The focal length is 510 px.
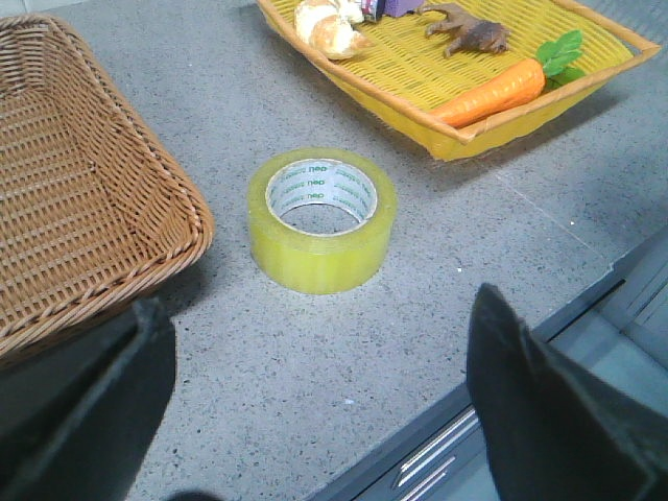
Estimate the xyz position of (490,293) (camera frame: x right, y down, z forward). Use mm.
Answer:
(33, 14, 111)

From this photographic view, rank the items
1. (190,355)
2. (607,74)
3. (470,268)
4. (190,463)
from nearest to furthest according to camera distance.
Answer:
(190,463) < (190,355) < (470,268) < (607,74)

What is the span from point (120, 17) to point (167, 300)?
427 millimetres

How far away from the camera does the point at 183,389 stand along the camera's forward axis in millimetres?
318

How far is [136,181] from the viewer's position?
37.6 centimetres

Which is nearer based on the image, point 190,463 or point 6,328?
point 6,328

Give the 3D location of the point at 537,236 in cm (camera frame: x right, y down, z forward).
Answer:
(16.7, 0.7, 42.5)

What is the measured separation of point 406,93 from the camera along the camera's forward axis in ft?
1.749

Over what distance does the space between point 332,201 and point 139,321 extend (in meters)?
0.341

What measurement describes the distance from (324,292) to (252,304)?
5.2cm

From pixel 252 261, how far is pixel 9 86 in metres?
0.298

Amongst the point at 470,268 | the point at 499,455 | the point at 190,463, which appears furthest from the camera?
the point at 470,268

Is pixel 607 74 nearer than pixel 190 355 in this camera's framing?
No

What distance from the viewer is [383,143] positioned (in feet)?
1.617

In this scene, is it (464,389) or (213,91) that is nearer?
(464,389)

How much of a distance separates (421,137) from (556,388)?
1.215 feet

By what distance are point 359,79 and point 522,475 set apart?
1.278 ft

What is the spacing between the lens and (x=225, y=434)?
0.993ft

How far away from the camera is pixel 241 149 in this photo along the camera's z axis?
0.475m

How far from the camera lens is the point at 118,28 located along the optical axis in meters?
0.606

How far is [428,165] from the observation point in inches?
18.77

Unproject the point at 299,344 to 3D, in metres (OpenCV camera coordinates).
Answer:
(-0.024, 0.079, 0.345)

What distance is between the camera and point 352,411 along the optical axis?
1.037 ft
